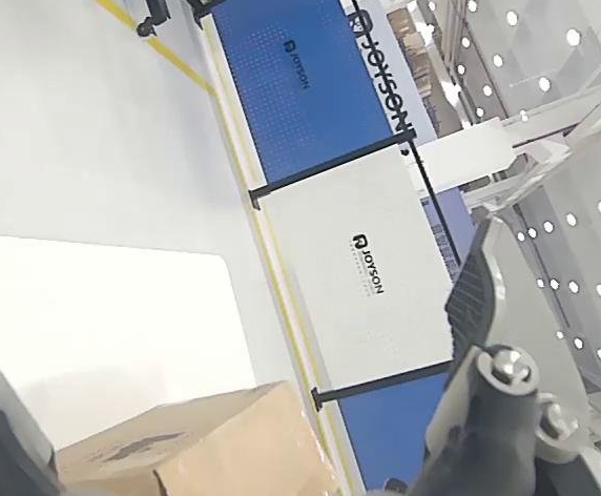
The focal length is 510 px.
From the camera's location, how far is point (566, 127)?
7.091 m

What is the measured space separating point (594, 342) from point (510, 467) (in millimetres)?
9460

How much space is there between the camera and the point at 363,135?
10.248 feet

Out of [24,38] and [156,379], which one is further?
[24,38]

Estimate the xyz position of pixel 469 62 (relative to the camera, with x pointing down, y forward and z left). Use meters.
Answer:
(-2.715, 7.460, -2.473)

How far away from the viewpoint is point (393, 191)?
3.064m

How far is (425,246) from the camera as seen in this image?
9.920 feet

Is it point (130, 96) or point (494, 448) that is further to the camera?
point (130, 96)

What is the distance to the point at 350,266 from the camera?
3.127 meters

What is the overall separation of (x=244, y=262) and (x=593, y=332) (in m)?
7.370

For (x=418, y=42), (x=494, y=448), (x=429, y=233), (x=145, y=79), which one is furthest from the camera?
(x=418, y=42)

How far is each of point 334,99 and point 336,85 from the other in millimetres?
89

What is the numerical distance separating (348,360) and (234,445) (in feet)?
9.280

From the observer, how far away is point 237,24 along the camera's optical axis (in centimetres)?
334.1

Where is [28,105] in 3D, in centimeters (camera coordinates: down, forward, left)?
(-44.0, 144.2, 84.3)

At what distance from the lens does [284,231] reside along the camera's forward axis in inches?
127.51

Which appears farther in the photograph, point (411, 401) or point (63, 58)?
point (411, 401)

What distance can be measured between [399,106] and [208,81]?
126.0 cm

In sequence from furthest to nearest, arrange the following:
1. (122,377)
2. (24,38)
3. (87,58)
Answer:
(87,58)
(24,38)
(122,377)

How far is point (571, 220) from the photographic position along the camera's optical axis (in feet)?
27.212

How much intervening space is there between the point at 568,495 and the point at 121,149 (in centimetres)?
200.3

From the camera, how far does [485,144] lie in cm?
679.1

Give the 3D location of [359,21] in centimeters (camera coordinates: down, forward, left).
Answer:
(-146.9, 321.8, -39.2)
